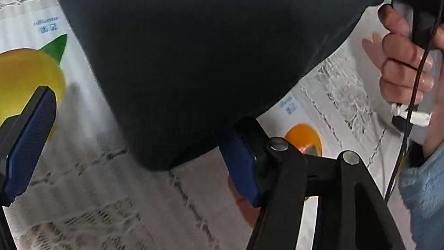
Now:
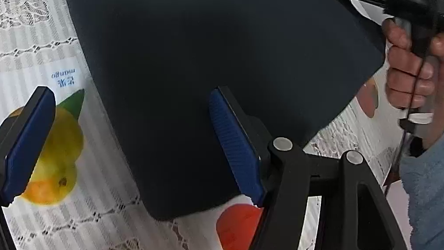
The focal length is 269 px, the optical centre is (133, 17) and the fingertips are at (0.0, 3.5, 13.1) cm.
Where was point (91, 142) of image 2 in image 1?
[73, 84]
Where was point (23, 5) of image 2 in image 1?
out of view
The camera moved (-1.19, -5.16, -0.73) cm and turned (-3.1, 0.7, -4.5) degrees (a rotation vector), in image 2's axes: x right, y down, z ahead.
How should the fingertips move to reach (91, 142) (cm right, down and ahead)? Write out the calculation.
In image 1: (73, 84)
Lens distortion: too large to triangulate
Estimated depth ≈ 15.6 cm
Right of the camera ≈ -2.6 cm
Down from the camera ≈ 7.9 cm
From the fingertips = (right, down, depth) - fingertips = (-2.6, 7.9, 15.6) - (0.0, 3.5, 13.1) = (-2.6, 4.4, 2.5) cm
If I closed now, would that point be between the fingertips? no
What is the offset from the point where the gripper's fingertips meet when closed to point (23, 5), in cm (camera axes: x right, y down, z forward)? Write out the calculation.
In image 1: out of view, so can't triangulate
Estimated depth ≈ 20.9 cm
Right of the camera ≈ -9.1 cm
Down from the camera ≈ -1.0 cm
From the fingertips = (right, down, depth) - fingertips = (-9.1, -1.0, 20.9) - (0.0, 3.5, 13.1) = (-9.1, -4.5, 7.8) cm
If I closed now, would that point be between the fingertips? no
